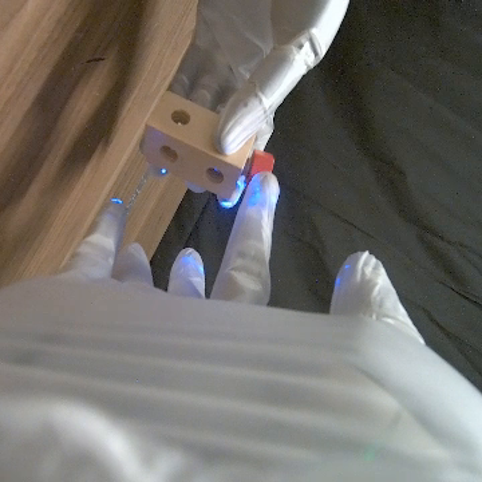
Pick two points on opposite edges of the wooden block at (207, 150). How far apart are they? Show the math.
Physical span ≈ 5.5 cm
Opposite edges: (148, 120), (242, 168)
Span in the image = √((242 - 148)² + (168 - 120)²) = 106 px
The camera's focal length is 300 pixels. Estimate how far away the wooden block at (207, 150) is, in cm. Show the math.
Distance from the camera = focal length × physical span / span in the image = 300 × 5.5 / 106 = 15.6 cm
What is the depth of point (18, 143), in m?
0.192
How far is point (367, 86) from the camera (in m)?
0.733
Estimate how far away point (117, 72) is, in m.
0.254
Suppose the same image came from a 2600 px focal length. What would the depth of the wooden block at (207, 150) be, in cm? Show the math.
Distance from the camera = focal length × physical span / span in the image = 2600 × 5.5 / 106 = 134.9 cm
